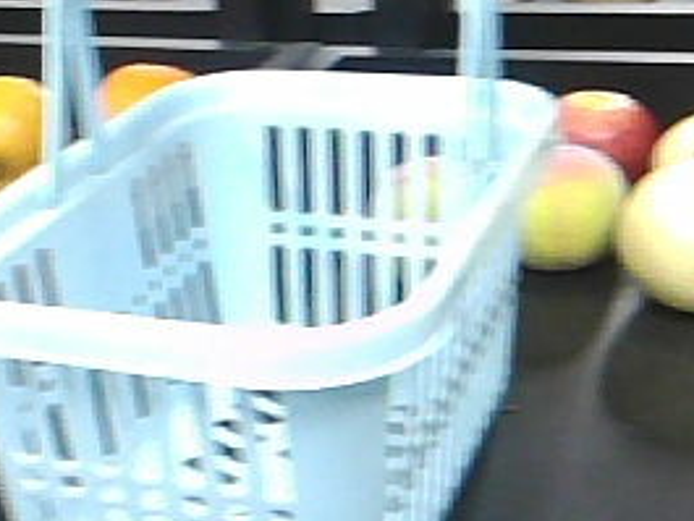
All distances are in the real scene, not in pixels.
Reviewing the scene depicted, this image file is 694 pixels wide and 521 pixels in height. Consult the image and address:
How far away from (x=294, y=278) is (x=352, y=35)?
18.12 inches

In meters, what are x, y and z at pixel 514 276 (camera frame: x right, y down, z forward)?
(0.077, 0.008, 0.602)

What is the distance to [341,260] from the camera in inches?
27.46

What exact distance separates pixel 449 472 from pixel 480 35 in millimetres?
181

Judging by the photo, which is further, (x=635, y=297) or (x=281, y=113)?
(x=635, y=297)

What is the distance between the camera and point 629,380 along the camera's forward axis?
671mm

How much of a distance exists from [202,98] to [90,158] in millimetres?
95

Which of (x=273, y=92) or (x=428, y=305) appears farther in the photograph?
(x=273, y=92)

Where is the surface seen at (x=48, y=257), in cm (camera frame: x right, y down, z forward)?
(-12.5, -0.1, 54.2)

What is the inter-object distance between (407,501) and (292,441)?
79mm

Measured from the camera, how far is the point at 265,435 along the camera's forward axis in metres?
0.430

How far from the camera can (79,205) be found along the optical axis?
0.563 meters

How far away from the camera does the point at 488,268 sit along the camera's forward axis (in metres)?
0.532

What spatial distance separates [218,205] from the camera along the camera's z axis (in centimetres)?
67.5

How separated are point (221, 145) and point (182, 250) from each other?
0.192 feet

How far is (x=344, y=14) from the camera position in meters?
1.108

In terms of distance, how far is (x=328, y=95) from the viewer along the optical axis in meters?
0.652

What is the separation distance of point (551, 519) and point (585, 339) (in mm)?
170

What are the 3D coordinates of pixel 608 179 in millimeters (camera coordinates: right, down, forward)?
(156, -48, 784)

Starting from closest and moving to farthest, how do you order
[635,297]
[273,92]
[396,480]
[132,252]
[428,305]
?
[428,305]
[396,480]
[132,252]
[273,92]
[635,297]

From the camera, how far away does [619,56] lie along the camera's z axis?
0.949 m

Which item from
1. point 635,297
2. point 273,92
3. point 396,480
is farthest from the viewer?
point 635,297
